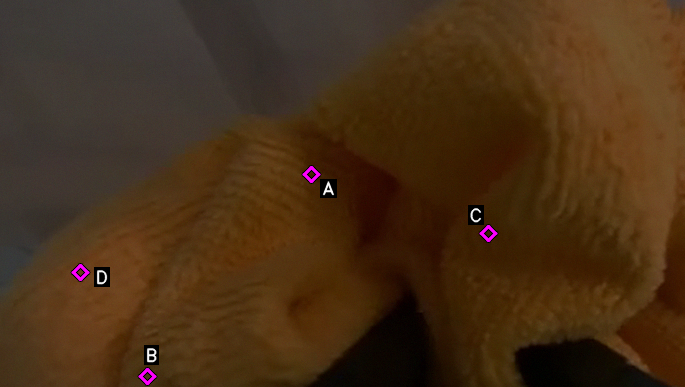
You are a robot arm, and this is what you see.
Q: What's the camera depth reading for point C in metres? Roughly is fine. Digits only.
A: 0.08
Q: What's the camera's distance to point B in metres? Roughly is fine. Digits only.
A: 0.08
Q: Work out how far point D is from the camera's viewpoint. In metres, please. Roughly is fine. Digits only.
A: 0.09
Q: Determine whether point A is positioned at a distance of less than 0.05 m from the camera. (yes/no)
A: No.
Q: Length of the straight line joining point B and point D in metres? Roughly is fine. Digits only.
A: 0.02
